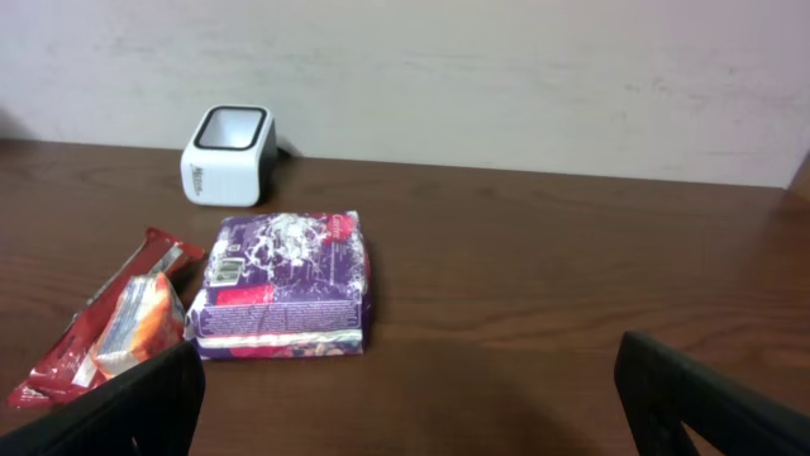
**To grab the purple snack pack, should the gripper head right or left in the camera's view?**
Left

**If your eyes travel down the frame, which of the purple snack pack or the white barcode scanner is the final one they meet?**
The purple snack pack

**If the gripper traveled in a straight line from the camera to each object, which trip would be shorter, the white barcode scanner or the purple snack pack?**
The purple snack pack

